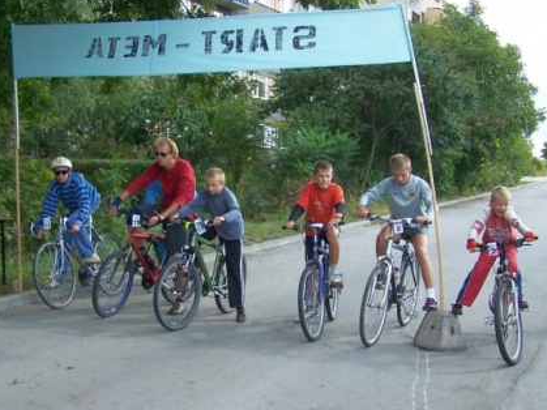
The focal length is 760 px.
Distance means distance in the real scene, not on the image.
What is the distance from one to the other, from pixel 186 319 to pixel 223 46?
311 cm

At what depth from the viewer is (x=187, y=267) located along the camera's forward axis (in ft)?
25.1

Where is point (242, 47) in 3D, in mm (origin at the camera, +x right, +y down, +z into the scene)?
(-352, -1767, 8549)

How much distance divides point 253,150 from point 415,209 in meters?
14.9

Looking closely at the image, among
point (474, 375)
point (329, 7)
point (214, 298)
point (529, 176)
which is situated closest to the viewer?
point (474, 375)

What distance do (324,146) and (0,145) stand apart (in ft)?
38.9

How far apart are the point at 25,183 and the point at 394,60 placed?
6452mm

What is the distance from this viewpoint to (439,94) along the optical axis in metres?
26.0

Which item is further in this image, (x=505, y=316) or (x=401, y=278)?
(x=401, y=278)

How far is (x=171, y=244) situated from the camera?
805cm

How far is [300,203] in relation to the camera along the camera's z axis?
7687 millimetres

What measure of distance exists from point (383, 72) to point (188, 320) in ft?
63.4

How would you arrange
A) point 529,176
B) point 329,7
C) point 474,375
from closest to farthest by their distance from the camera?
point 474,375
point 329,7
point 529,176

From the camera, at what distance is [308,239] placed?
759 centimetres

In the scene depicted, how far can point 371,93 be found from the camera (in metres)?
25.7

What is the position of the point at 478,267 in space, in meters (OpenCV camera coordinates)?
(1.82, 0.55, 6.84)

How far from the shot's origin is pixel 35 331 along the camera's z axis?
24.9 feet

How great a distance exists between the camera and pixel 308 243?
758 cm

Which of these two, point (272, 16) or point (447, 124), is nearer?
point (272, 16)

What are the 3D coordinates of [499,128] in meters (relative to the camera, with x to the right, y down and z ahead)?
(9.21, -3.12, 31.39)

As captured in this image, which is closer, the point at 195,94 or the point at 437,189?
the point at 195,94

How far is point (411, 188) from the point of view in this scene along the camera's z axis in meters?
7.46

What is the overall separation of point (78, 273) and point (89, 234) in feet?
1.59
